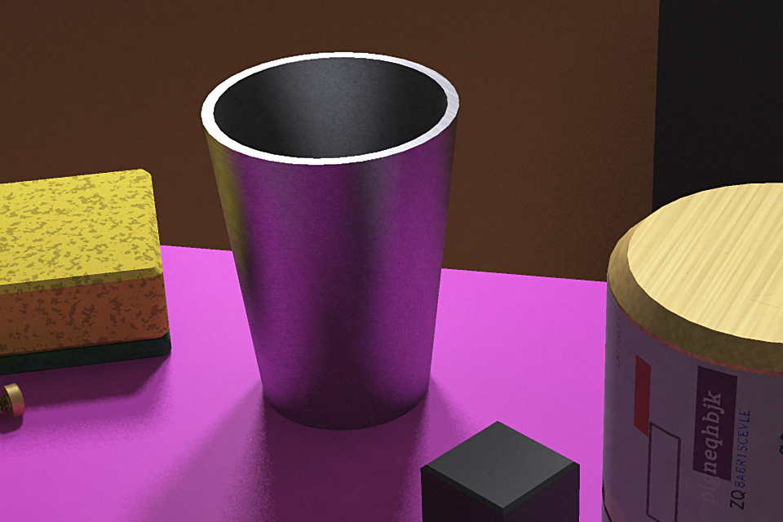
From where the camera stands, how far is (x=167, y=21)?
2.43 m

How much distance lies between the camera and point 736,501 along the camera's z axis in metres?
0.39

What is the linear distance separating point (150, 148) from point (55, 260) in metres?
1.57

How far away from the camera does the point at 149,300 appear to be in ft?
1.86

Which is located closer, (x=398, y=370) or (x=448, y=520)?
(x=448, y=520)

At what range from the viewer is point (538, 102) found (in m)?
2.19

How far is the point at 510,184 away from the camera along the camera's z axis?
201.9 cm

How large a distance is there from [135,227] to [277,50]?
1771 millimetres

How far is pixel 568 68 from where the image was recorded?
7.433 ft

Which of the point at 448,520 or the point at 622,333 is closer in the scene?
the point at 622,333

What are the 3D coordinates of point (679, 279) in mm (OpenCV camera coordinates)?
(58, 4, 393)

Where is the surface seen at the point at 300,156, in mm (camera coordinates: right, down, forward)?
(-26, -30, 555)

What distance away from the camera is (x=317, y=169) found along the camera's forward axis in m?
0.49

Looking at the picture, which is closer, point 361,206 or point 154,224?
point 361,206

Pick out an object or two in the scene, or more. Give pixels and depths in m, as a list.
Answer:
- cup [337,227]: 0.500 m

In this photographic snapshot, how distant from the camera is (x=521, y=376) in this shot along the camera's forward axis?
562 millimetres

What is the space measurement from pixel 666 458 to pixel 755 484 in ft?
0.06

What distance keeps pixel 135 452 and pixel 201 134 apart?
1630 millimetres
